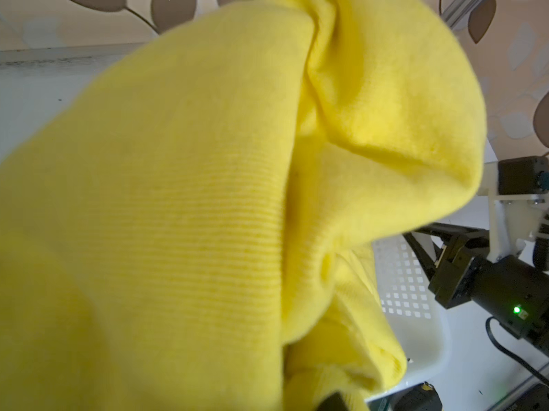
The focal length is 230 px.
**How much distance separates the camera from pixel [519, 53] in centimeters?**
I'd estimate 51.9 centimetres.

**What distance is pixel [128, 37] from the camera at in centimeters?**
About 39.3 centimetres from the camera.

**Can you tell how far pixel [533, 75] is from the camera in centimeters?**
Roughly 50.5 centimetres.

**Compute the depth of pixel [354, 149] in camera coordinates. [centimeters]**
I'd say 8.0 centimetres.

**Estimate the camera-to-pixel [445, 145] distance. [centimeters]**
Looks like 7.7 centimetres.

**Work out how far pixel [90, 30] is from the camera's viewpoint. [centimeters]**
Pixel [90, 30] sits about 37.2 centimetres away.

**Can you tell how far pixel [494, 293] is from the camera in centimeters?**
Approximately 21.1 centimetres.

